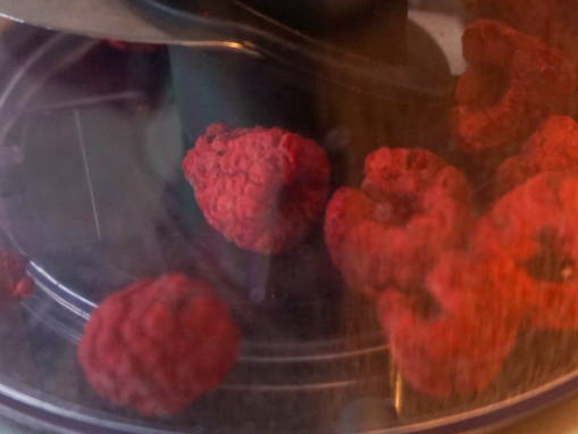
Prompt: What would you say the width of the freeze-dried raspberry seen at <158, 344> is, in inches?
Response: 0.8

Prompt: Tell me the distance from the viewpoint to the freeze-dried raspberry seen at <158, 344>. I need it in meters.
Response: 0.219

